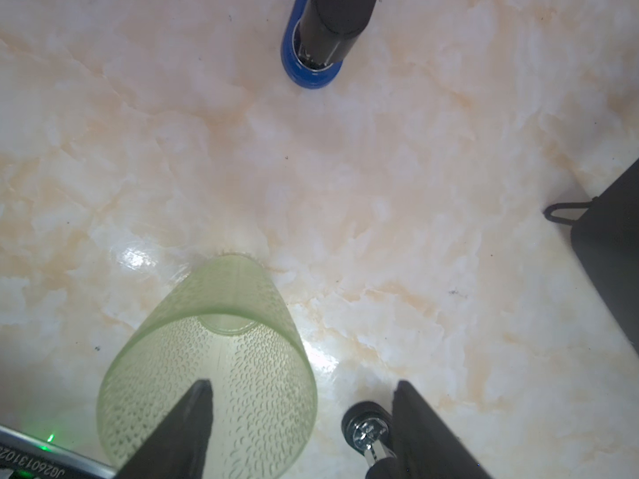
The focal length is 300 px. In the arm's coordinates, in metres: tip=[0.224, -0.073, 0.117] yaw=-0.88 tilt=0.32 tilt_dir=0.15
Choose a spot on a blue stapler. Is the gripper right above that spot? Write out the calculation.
Blue stapler: at (318, 32)
Spot straight below the gripper: (268, 275)
Offset right in the picture ≈ 0.020 m
Offset up in the picture ≈ 0.121 m
Picture right, in the arm's axes = (cos(yaw), sin(yaw)) = (cos(-0.88), sin(-0.88)) = (0.637, -0.771)
Picture up, in the arm's axes = (-sin(yaw), cos(yaw)) = (0.771, 0.637)
Move = offset right × picture right + offset up × picture up = 0.020 × (0.637, -0.771) + 0.121 × (0.771, 0.637) = (0.106, 0.062) m
New position = tip + move = (0.224, -0.073) + (0.106, 0.062) = (0.330, -0.011) m
Distance to move = √(0.106² + 0.062²) = 0.123 m
Lined up (within 0.02 m)? 0.123 ≥ 0.02, so no
